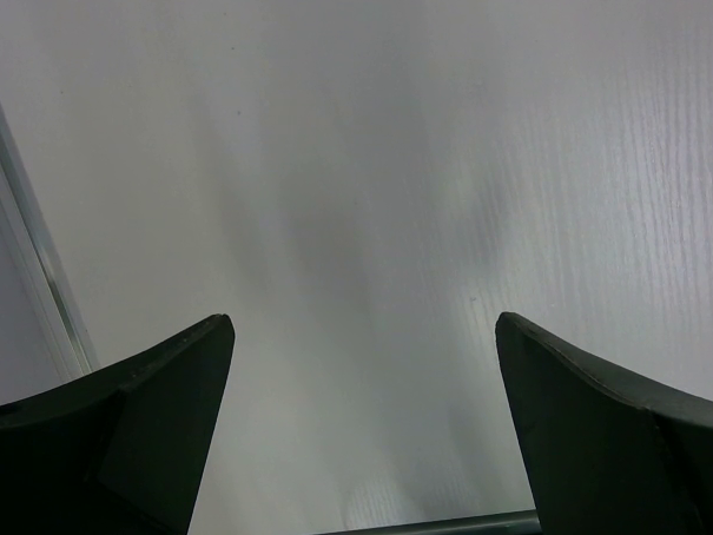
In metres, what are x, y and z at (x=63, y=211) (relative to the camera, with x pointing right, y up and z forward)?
(-0.172, 0.033, 0.268)

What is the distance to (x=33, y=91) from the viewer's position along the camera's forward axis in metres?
0.25

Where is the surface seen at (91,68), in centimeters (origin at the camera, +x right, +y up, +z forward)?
(-14.3, 10.7, 24.6)

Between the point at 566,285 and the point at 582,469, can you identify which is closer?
the point at 582,469

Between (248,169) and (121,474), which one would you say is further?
(248,169)

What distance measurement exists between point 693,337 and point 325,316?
0.19m

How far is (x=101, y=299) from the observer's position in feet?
0.91

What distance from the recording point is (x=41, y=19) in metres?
0.24

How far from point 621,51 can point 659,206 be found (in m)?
0.08

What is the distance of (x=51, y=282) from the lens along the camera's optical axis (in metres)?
0.28

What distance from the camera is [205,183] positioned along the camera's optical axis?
9.91 inches

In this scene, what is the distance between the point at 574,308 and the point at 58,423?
234 mm

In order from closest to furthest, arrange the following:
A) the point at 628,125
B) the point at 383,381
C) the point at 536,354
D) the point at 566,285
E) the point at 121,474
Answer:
the point at 121,474, the point at 536,354, the point at 628,125, the point at 566,285, the point at 383,381

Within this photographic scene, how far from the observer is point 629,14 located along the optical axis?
0.674 ft

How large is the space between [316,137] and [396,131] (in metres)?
0.04

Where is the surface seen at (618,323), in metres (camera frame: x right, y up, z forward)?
(0.137, -0.029, 0.239)

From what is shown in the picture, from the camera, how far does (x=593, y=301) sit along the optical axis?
237 mm

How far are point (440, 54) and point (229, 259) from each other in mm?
154

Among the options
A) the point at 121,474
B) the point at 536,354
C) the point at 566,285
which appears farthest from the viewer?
the point at 566,285

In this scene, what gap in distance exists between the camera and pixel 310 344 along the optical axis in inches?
10.46

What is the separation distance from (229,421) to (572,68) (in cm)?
27.1

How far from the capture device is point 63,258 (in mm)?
276

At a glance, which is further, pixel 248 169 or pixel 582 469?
pixel 248 169
